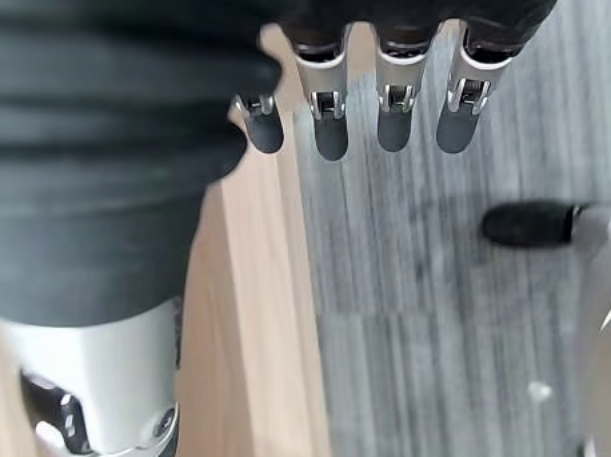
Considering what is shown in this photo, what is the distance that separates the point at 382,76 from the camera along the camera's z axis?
14.9 centimetres

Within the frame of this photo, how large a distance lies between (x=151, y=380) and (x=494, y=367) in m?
0.630

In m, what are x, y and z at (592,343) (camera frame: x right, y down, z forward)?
(0.127, 0.051, 0.182)

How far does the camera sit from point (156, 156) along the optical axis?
4.9cm

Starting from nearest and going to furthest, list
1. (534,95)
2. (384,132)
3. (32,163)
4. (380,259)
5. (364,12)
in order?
(32,163) → (364,12) → (384,132) → (534,95) → (380,259)

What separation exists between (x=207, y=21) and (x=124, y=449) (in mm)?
62

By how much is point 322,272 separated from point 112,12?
2.233ft

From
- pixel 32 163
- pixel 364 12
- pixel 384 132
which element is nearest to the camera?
pixel 32 163

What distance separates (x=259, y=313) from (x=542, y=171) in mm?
471

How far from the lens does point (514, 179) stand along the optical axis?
0.574m

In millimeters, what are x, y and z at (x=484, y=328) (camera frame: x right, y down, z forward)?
(258, 145, 595)

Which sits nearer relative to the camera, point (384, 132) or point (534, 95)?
point (384, 132)

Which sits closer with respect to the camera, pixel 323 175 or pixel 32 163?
pixel 32 163

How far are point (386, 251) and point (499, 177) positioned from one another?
0.639ft

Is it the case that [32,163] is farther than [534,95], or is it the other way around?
[534,95]

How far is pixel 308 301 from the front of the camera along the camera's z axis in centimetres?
70.3

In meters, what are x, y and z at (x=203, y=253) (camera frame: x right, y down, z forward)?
(-0.179, 0.045, 0.733)

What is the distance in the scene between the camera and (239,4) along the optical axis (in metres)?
0.051

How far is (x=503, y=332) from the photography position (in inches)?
23.01

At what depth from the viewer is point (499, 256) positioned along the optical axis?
58.5 centimetres

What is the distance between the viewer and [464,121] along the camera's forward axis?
0.159 meters

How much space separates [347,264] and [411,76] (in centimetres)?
55.8

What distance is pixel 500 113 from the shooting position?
57.9cm
